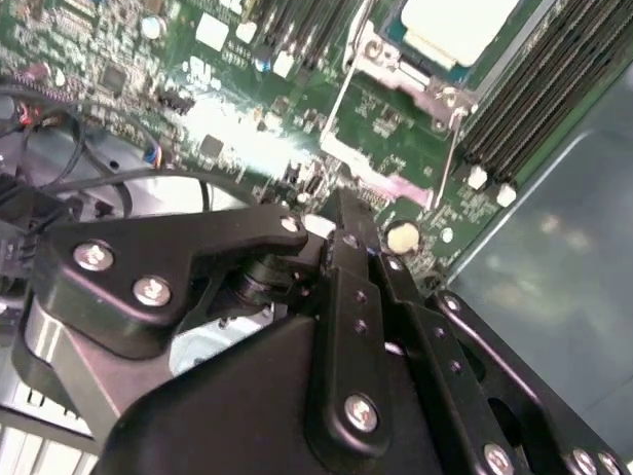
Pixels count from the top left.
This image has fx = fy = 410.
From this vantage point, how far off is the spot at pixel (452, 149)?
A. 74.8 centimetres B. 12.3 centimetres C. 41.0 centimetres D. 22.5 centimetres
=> D
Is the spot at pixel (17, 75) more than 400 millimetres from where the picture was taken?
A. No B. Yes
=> A
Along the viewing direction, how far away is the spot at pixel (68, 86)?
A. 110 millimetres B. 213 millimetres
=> B
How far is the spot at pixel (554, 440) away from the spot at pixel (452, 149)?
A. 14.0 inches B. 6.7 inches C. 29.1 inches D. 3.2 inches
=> B
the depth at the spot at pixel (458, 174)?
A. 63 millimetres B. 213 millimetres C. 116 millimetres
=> B
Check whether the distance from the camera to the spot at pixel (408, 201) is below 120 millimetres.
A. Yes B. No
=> B
